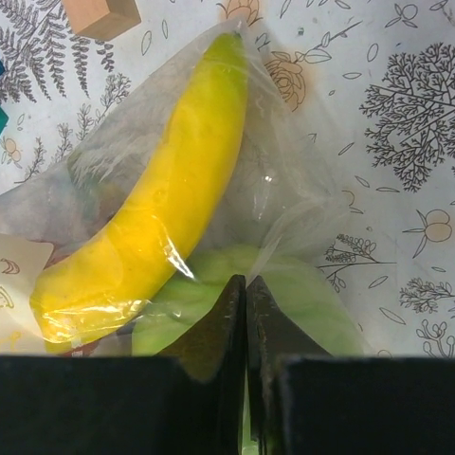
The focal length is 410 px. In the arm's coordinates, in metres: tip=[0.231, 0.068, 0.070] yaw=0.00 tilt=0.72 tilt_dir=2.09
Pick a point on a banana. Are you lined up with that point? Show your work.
Banana: at (93, 291)
Where the gripper would land if lowered vertically: (295, 240)
Gap right in the picture ≈ -0.047 m
Gap up in the picture ≈ -0.001 m
Picture right, in the arm's axes = (cos(yaw), sin(yaw)) = (cos(0.00), sin(0.00)) = (1.000, 0.000)
Picture up, in the arm's axes = (-sin(yaw), cos(yaw)) = (0.000, 1.000)
Move = gap right × picture right + gap up × picture up = -0.047 × (1.000, 0.000) + (-0.001) × (0.000, 1.000) = (-0.047, -0.001) m
Target = tip + move = (0.231, 0.068) + (-0.047, -0.001) = (0.184, 0.067) m
Length of the move = √((-0.047)² + (-0.001)²) = 0.047 m
Lined up (within 0.02 m)? 0.047 ≥ 0.02, so no
